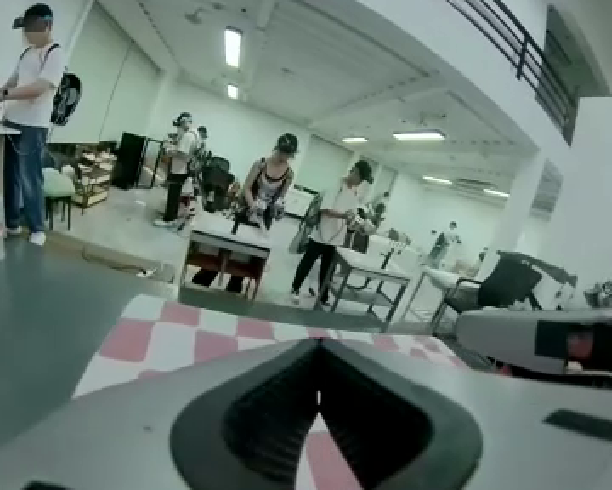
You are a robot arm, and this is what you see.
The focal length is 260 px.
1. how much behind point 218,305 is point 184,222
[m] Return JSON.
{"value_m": 2.02}
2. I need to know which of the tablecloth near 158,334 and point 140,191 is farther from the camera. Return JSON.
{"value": "point 140,191"}
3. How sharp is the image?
It is rather soft and hazy, with little fine detail in the background.
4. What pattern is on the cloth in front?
Pink and white checks
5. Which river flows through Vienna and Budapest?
The Danube
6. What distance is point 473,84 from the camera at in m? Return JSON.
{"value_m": 1.79}
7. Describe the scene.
Several people wearing headgear stand working at small tables in a large, white-walled room with ceiling lights. In the foreground, dark gripper jaws sit over a checked cloth. A dark chair stands to the right, and a railing runs along an upper level.
